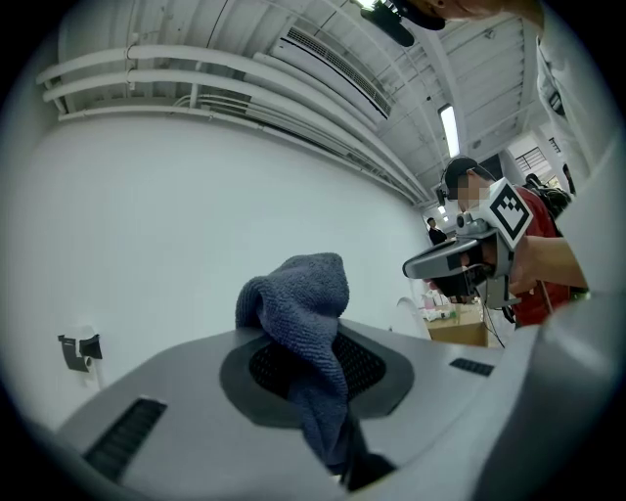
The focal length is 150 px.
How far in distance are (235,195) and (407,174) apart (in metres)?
2.589

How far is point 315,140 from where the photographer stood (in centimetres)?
136.1

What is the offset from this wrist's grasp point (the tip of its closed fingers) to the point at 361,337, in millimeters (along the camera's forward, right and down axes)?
(-34, 20, -2)

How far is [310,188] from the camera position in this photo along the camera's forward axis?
46.99 inches

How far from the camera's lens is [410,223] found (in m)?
2.752

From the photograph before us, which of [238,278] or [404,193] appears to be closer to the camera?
[238,278]

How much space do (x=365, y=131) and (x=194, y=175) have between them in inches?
60.96

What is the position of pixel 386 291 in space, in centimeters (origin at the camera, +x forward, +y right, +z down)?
(135.8, 73.5, 42.9)

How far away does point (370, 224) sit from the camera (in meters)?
1.598

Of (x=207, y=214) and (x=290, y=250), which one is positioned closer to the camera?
(x=207, y=214)

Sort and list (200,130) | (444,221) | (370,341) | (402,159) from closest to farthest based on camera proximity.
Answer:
(370,341) < (200,130) < (402,159) < (444,221)

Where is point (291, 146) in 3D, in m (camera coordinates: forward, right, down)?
(1.265, -0.208, -0.997)

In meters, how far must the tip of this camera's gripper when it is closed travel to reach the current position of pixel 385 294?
1.462

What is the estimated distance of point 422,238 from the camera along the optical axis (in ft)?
9.938

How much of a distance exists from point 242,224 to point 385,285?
1377 mm

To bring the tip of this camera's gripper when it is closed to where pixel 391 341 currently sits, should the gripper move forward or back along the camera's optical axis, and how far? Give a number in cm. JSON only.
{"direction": "back", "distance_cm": 4.3}

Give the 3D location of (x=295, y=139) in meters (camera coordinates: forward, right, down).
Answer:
(1.151, -0.157, -0.984)

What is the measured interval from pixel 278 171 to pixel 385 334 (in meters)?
1.198

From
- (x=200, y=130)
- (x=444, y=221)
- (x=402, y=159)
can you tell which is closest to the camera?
(x=200, y=130)

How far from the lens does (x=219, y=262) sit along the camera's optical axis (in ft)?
2.038

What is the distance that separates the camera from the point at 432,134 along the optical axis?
1.465 metres

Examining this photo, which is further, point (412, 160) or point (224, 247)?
point (412, 160)

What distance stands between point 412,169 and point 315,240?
2922 mm

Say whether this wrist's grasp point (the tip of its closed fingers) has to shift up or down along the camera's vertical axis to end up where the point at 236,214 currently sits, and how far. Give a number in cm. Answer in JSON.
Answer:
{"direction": "up", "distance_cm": 23.7}

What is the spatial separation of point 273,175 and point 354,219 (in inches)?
33.96

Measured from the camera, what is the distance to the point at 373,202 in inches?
74.29

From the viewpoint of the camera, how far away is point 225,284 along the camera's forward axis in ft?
1.989
